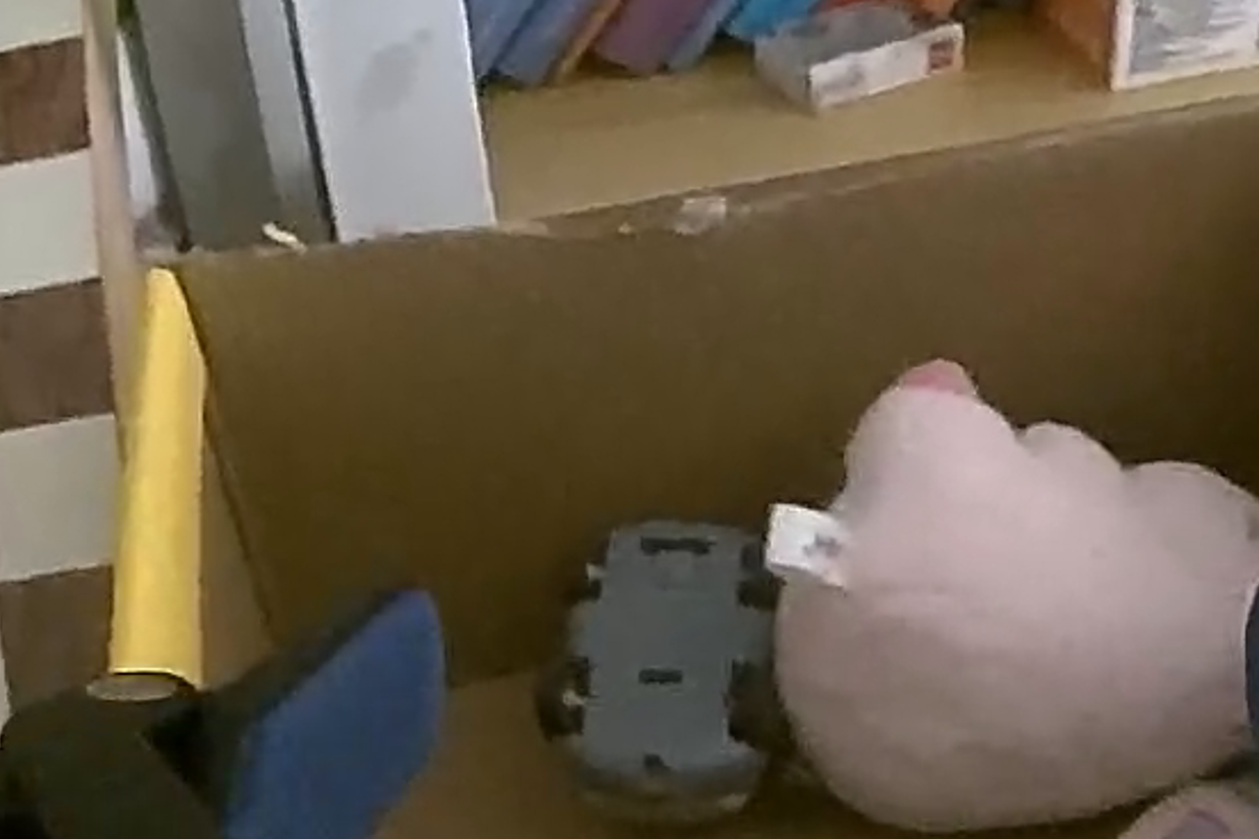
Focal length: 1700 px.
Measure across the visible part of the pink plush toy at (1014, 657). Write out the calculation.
True size: about 7.9 cm
Edge pixels: (942, 832), (1101, 448)
Apparent size = sqrt((1101 - 942)^2 + (832 - 448)^2) = 416 px
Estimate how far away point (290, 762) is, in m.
0.106
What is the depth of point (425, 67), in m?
0.387
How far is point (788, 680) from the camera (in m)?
0.303
